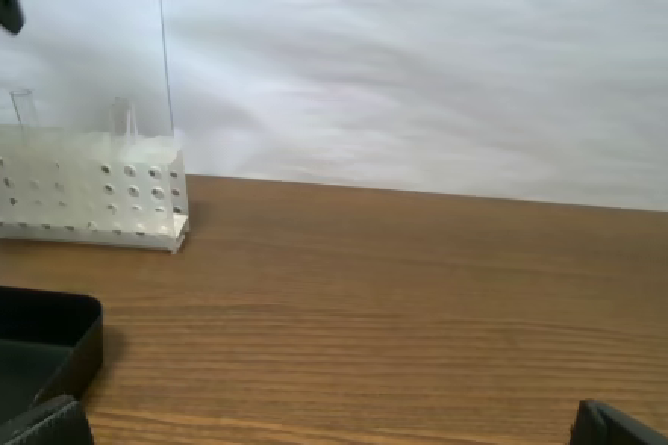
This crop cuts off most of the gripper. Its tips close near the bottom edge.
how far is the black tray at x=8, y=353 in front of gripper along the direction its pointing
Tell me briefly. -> Still 7.8 inches.
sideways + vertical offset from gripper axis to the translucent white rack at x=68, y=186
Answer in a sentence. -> Move the gripper 9.4 inches to the left and 2.5 inches down.
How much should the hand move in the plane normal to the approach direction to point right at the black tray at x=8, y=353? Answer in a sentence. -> The in-plane displacement from the gripper axis to the black tray at x=8, y=353 amounts to 8.9 inches to the left and 5.3 inches down.
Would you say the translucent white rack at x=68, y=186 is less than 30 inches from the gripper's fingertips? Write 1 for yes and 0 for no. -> 1
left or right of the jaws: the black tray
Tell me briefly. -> My answer: left.
